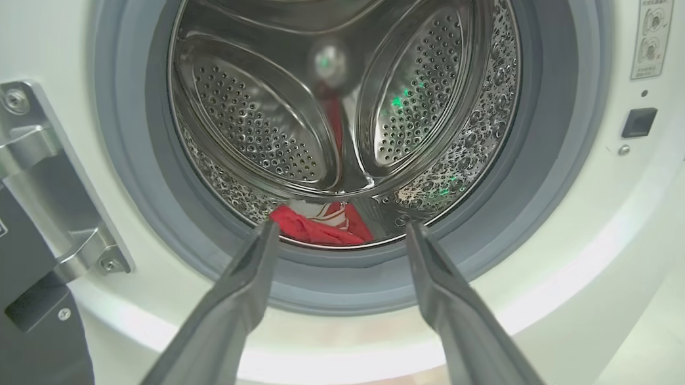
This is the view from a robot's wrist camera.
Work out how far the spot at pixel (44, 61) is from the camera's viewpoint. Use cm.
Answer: 15.4 cm.
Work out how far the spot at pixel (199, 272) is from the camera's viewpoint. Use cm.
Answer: 25.5 cm.
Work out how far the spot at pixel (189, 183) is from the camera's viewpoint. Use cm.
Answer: 24.6 cm.
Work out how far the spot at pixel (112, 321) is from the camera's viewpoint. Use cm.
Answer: 24.5 cm.
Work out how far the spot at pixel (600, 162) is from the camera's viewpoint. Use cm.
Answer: 23.7 cm.
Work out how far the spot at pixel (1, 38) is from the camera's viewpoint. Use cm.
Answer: 14.5 cm.
